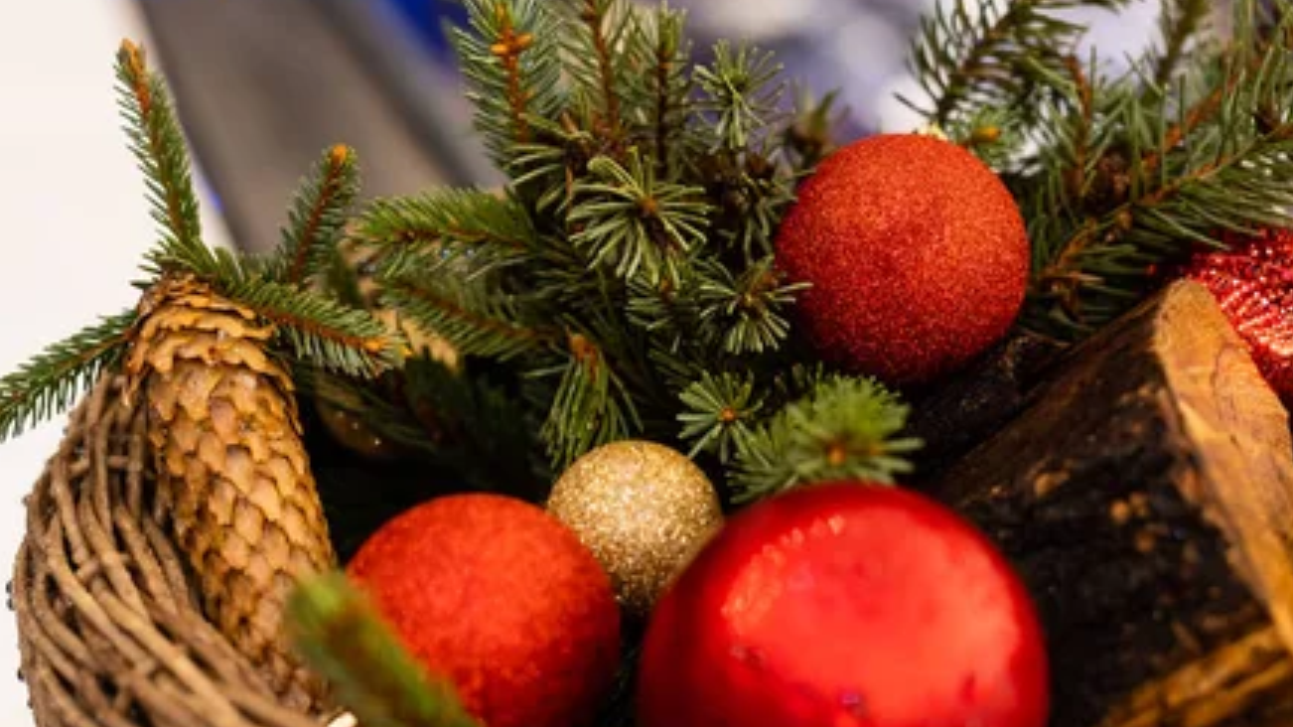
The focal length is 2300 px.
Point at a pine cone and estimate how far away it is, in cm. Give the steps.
Location: (233, 469)
Edge pixels: (180, 278), (296, 707)
Size in pixels = √((296 − 180)² + (707 − 278)²) = 444 px
Actual size ≈ 10.6 cm
Depth = focal length × actual size / size in pixels = 2300 × 10.6 / 444 = 54.9 cm
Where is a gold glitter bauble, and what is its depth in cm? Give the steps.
Location: (639, 513)
Edge pixels: (588, 454), (680, 570)
Size in pixels = √((680 − 588)² + (570 − 454)²) = 148 px
Actual size ≈ 3.6 cm
Depth = focal length × actual size / size in pixels = 2300 × 3.6 / 148 = 55.9 cm
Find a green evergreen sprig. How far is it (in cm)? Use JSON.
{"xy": [606, 186], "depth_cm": 55.2}
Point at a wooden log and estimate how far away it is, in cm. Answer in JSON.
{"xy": [1160, 567], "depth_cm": 49.3}
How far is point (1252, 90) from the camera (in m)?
0.599
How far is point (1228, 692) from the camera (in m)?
0.486
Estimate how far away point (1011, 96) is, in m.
0.656
